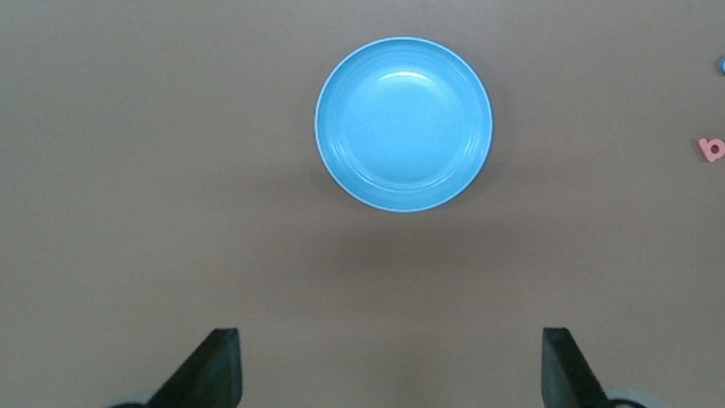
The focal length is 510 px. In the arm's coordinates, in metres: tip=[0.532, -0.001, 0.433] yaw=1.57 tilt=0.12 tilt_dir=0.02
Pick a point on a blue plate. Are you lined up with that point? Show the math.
Blue plate: at (402, 110)
Spot straight below the gripper: (415, 122)
Gap right in the picture ≈ -0.015 m
Gap up in the picture ≈ 0.015 m
Picture right, in the arm's axes = (cos(yaw), sin(yaw)) = (cos(1.57), sin(1.57)) = (0.001, 1.000)
Picture up, in the arm's axes = (-sin(yaw), cos(yaw)) = (-1.000, 0.001)
Move = gap right * picture right + gap up * picture up = -0.015 * (0.001, 1.000) + 0.015 * (-1.000, 0.001) = (-0.015, -0.015) m
Goal = tip + move = (0.532, -0.001) + (-0.015, -0.015) = (0.517, -0.016) m
Length of the move = sqrt((-0.015)^2 + (-0.015)^2) = 0.021 m
Lined up (within 0.02 m)? 0.021 >= 0.02, so no
